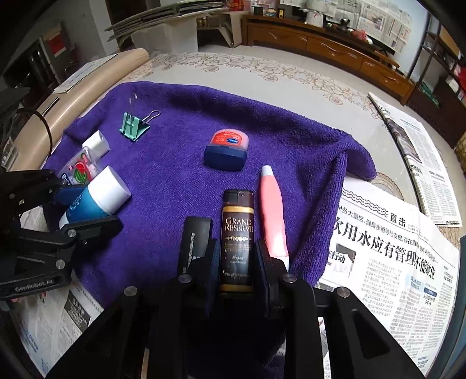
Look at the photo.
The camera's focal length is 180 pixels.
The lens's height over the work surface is 12.9 centimetres.
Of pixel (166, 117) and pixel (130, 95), pixel (166, 117) is lower.
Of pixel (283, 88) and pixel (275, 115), pixel (283, 88) is lower.
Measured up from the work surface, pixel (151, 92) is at 2.5 centimetres.
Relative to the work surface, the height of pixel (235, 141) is 2.1 centimetres.
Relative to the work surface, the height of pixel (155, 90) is 2.8 centimetres.
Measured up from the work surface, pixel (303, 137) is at 2.1 centimetres.
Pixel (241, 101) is 3.2 centimetres above the work surface.
